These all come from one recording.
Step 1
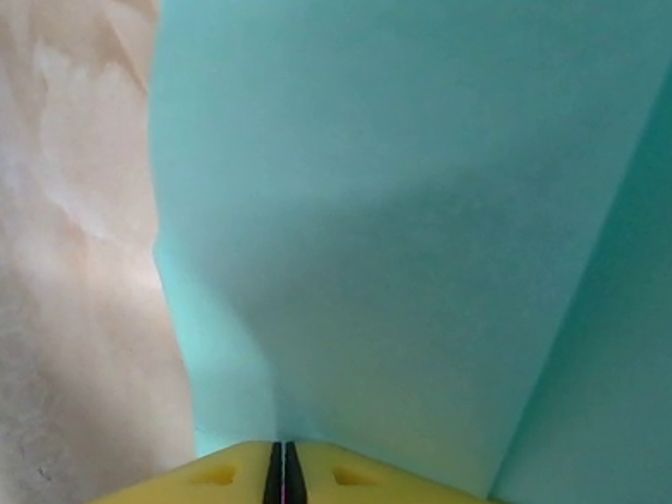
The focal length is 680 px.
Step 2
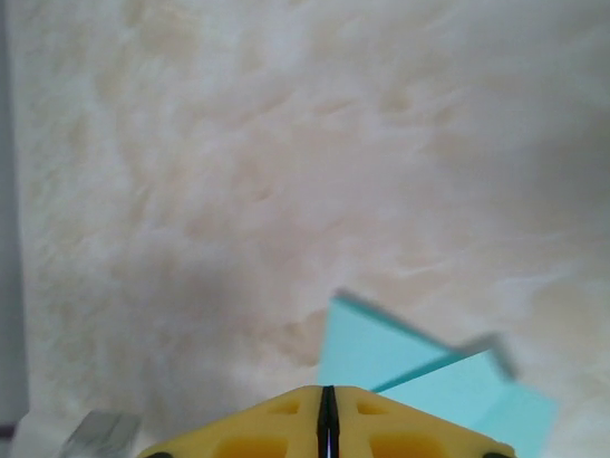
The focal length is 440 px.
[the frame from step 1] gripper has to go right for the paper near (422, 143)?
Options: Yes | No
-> Yes
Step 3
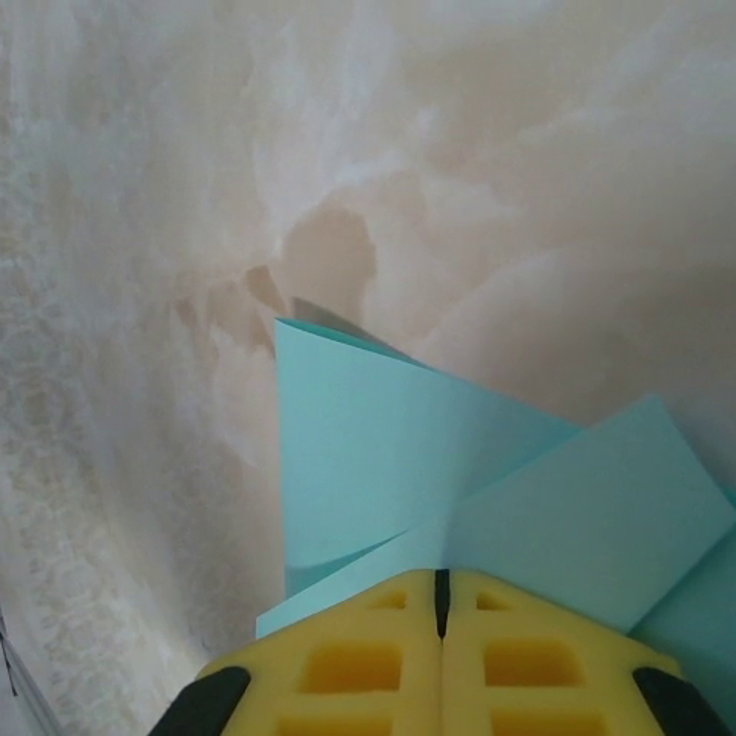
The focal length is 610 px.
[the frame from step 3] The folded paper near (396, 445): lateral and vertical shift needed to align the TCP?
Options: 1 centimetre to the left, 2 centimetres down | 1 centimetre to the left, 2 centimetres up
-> 1 centimetre to the left, 2 centimetres up
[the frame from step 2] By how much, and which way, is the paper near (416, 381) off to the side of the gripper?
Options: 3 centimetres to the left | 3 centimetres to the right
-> 3 centimetres to the right
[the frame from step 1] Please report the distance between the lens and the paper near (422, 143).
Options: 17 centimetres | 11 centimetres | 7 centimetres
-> 7 centimetres
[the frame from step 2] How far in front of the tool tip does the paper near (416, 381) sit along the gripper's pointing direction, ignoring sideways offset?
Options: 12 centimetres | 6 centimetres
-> 6 centimetres
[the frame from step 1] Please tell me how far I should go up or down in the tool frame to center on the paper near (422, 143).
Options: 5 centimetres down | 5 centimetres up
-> 5 centimetres up
